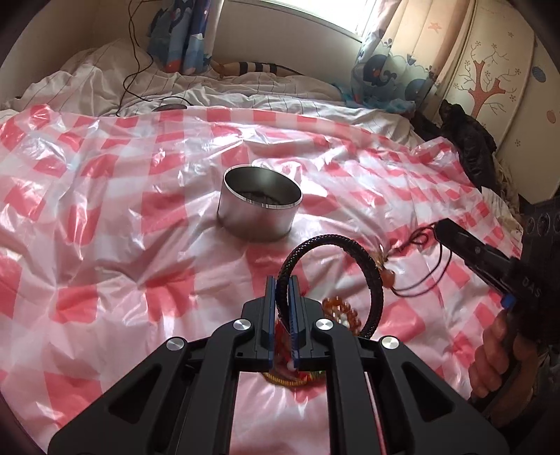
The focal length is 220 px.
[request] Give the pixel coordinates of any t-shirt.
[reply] I can't spot any t-shirt.
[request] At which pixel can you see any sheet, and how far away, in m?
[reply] (104, 217), 0.184 metres
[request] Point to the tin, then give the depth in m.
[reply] (260, 213), 0.224 metres
